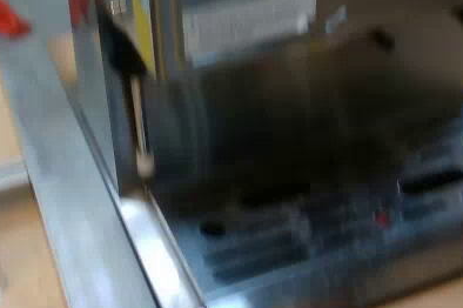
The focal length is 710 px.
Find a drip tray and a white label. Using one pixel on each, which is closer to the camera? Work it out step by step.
Drip tray: pixel (321, 247), depth ≈ 46.6 cm
White label: pixel (240, 22), depth ≈ 34.0 cm
Comparison: 34.0 < 46.6
Answer: white label
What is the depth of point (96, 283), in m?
0.456
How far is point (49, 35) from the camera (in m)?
0.733
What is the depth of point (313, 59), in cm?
51.5
